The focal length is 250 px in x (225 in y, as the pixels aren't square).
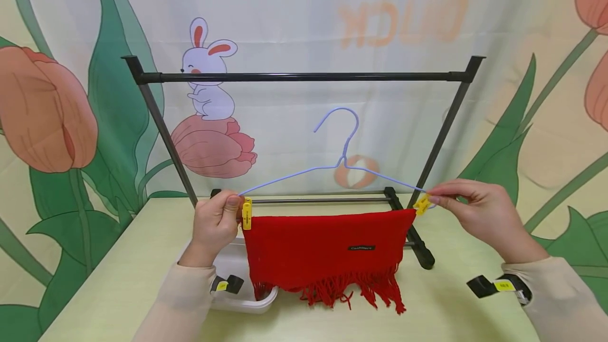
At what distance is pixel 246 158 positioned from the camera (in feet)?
2.38

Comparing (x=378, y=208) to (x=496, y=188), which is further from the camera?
(x=378, y=208)

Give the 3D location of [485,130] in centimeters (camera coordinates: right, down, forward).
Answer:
(48.0, -12.1, 64.7)

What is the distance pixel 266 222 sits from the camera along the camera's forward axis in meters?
0.41

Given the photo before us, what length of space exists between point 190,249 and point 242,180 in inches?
16.89

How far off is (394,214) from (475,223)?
0.13 meters

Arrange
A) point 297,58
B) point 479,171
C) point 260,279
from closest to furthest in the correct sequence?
point 260,279, point 297,58, point 479,171

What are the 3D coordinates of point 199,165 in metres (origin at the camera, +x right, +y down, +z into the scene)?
(-0.318, -0.020, 0.746)

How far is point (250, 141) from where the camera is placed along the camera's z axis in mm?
688

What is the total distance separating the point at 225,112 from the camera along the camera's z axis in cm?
62.7

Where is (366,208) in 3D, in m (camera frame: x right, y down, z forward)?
(0.186, 0.119, 0.725)

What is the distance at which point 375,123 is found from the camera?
0.69m

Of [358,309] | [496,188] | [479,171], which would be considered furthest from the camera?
[479,171]

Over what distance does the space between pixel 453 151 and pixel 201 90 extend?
0.71 m

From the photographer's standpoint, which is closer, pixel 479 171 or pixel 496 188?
pixel 496 188

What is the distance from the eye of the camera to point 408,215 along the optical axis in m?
0.46

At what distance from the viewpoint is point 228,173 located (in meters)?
0.77

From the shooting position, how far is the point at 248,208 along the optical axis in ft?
1.23

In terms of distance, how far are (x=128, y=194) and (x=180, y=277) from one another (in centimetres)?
52.4

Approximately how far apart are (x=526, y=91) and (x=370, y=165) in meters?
0.40

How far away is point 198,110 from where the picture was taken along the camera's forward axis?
630 millimetres

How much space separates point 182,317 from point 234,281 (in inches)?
3.39

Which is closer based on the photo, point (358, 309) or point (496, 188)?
point (496, 188)
